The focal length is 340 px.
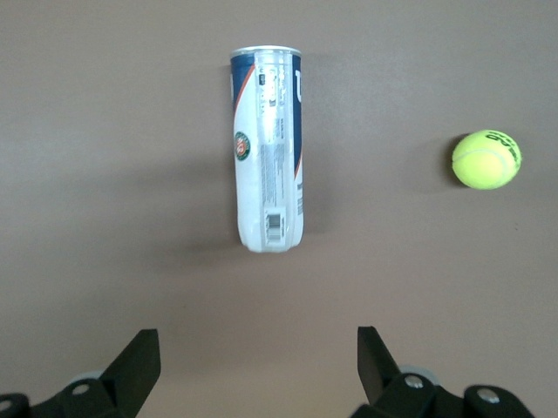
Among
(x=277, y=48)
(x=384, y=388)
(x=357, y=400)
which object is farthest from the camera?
(x=357, y=400)

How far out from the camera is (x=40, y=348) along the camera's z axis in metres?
0.474

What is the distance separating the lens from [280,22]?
38.1cm

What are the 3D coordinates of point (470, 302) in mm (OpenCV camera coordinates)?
(260, 127, 459)

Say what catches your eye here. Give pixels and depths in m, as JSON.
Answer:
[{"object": "tennis ball", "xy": [486, 158], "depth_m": 0.359}, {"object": "tennis can", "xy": [268, 148], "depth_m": 0.343}]

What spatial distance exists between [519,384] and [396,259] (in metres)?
0.276

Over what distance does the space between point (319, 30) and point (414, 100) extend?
0.138 m

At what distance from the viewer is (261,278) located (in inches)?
17.77

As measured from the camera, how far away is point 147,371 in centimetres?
13.6

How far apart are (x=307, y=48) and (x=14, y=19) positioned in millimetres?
332

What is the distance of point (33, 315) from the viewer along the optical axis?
1.518 feet

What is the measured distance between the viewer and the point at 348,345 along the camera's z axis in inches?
18.64

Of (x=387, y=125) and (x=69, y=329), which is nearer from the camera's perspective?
(x=387, y=125)

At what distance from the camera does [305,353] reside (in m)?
0.477

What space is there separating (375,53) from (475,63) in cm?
11.8

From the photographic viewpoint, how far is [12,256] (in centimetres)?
44.3

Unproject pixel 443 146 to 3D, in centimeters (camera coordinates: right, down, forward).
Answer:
(19.9, -7.8, 41.1)
